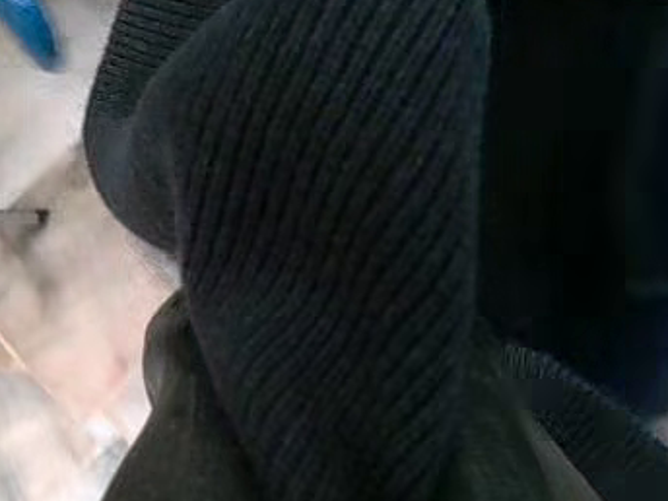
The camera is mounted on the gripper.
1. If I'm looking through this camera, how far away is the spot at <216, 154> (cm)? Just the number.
6.0
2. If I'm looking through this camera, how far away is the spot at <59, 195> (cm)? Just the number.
103.0
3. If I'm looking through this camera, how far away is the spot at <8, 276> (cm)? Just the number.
96.2
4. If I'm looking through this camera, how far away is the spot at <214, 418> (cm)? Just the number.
6.1
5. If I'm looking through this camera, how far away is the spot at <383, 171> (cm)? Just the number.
5.8
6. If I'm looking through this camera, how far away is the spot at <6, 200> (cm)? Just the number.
103.3
